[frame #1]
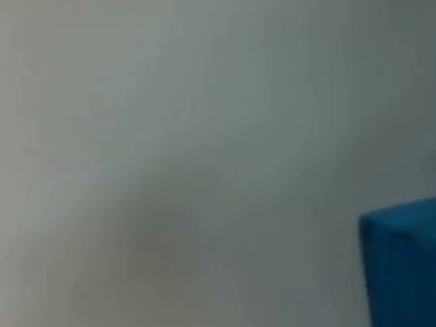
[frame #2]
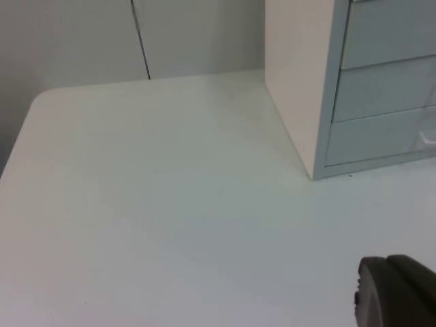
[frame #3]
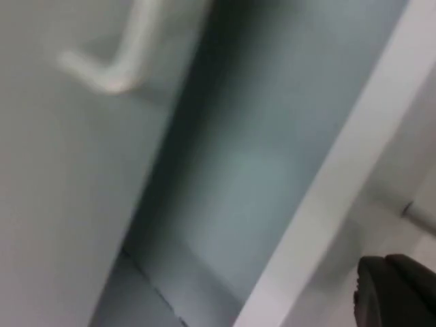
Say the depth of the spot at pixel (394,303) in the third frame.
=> From the lens, the spot at pixel (394,303) in the third frame is about 9.0cm away.
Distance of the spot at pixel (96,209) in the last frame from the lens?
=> From the lens, the spot at pixel (96,209) in the last frame is about 13.6cm away.
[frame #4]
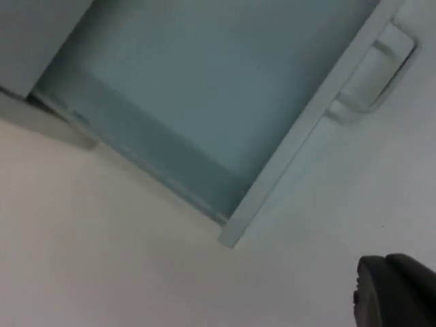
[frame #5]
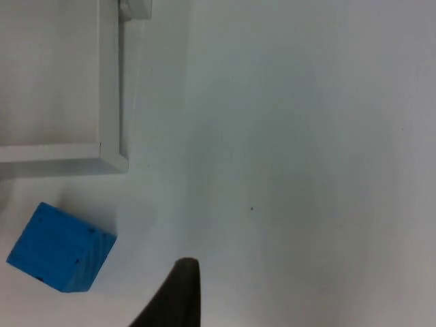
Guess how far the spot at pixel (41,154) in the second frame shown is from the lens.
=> The picture puts the spot at pixel (41,154) in the second frame shown at a depth of 65.9cm.
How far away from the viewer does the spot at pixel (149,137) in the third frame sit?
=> From where the picture was taken, the spot at pixel (149,137) in the third frame is about 13.8cm away.
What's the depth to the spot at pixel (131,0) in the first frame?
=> The depth of the spot at pixel (131,0) in the first frame is 13.5cm.
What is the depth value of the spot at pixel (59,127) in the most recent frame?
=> The distance from the camera to the spot at pixel (59,127) in the most recent frame is 38.0cm.
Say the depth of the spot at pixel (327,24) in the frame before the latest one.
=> The spot at pixel (327,24) in the frame before the latest one sits 34.7cm from the camera.
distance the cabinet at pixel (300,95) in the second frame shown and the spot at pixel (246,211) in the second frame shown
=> The cabinet at pixel (300,95) in the second frame shown and the spot at pixel (246,211) in the second frame shown sit about 17.2cm from each other.
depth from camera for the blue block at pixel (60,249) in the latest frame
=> The blue block at pixel (60,249) in the latest frame is at a depth of 29.9cm.
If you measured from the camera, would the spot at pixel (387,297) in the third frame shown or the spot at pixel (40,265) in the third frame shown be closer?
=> Looking at the spot at pixel (387,297) in the third frame shown and the spot at pixel (40,265) in the third frame shown, the camera sits closer to the spot at pixel (387,297) in the third frame shown.
